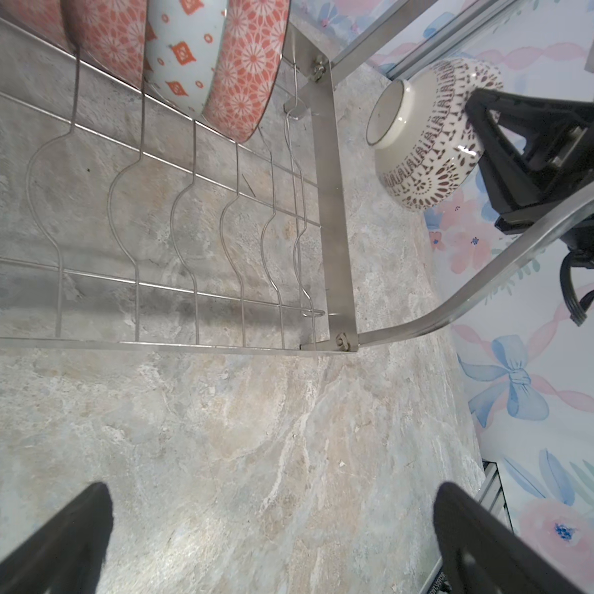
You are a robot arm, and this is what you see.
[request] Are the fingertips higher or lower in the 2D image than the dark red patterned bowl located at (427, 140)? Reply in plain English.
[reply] The fingertips are lower in the 2D image.
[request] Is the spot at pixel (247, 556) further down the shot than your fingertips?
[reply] Yes.
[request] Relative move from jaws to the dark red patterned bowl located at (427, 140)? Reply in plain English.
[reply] Relative to the gripper's fingertips, the dark red patterned bowl located at (427, 140) is positioned 0.114 meters to the right, 0.079 meters up and 0.209 meters forward.
